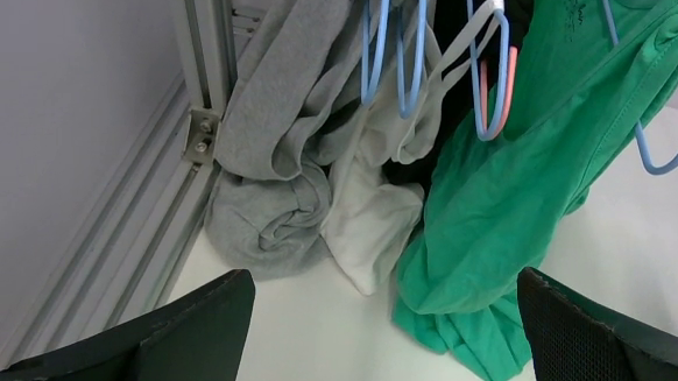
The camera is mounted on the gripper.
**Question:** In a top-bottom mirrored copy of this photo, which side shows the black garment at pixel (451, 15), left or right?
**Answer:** Right

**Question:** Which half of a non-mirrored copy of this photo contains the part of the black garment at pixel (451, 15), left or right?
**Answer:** Right

